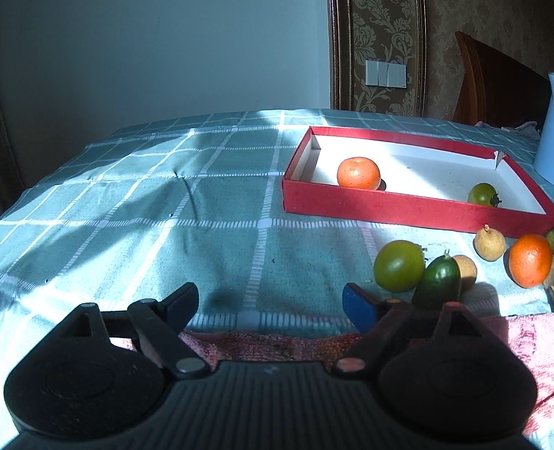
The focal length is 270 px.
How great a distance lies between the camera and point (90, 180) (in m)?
0.346

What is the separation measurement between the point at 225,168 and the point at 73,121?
79.8 centimetres

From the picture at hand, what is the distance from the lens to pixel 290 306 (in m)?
0.166

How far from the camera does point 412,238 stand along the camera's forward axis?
0.214 metres

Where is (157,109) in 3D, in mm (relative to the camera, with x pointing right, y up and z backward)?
(-391, 376, -778)

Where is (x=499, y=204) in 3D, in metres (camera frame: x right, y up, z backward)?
(0.270, 0.023, -0.249)

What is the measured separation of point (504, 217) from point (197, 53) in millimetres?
865

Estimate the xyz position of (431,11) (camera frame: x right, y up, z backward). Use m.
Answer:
(0.625, 0.845, -0.706)

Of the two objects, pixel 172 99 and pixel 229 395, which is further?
pixel 172 99

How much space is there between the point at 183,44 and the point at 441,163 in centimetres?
78.4

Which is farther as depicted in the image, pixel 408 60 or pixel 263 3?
pixel 408 60

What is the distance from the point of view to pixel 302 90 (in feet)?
2.667

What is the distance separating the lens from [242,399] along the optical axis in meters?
0.049

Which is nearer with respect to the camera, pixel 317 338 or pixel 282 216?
pixel 317 338

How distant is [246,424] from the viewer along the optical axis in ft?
0.138

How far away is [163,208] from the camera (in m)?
0.270

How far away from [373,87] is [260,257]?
846mm

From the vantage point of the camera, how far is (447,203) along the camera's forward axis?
19.9cm

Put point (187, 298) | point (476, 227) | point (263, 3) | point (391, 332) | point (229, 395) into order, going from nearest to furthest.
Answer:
1. point (229, 395)
2. point (391, 332)
3. point (187, 298)
4. point (476, 227)
5. point (263, 3)

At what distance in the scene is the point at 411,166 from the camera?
33.0cm

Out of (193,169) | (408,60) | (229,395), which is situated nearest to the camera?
(229,395)

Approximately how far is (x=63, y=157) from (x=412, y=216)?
1093 mm

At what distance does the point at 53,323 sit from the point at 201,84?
810 millimetres
